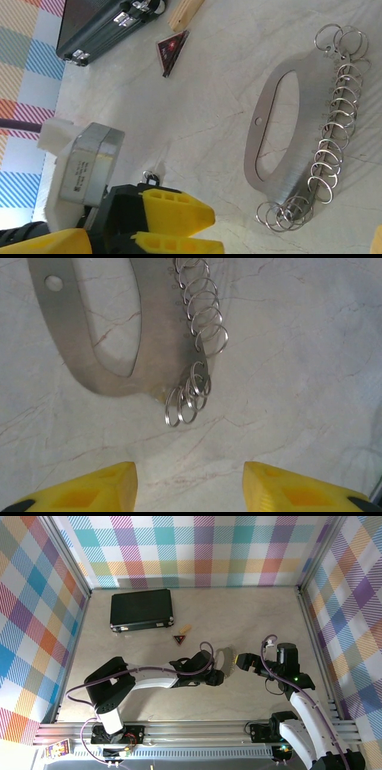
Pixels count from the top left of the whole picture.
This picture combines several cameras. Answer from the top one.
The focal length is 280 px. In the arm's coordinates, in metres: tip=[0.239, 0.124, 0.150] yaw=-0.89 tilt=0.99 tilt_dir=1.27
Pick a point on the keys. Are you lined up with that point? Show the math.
Keys: pixel (308, 128)
Going straight down, the gripper lands at: (360, 232)
Error right in the picture ~ -0.029 m
Error up in the picture ~ 0.084 m
Picture right, in the arm's axes = (cos(yaw), sin(yaw)) = (cos(-0.89), sin(-0.89)) = (0.629, -0.777)
Picture up, in the arm's axes = (-sin(yaw), cos(yaw)) = (0.777, 0.629)
Move = error right * picture right + error up * picture up = -0.029 * (0.629, -0.777) + 0.084 * (0.777, 0.629) = (0.047, 0.075) m
Target = tip + move = (0.239, 0.124) + (0.047, 0.075) = (0.286, 0.199) m
Length of the move = sqrt(0.047**2 + 0.075**2) = 0.089 m
Lined up (within 0.02 m)? 0.089 >= 0.02, so no
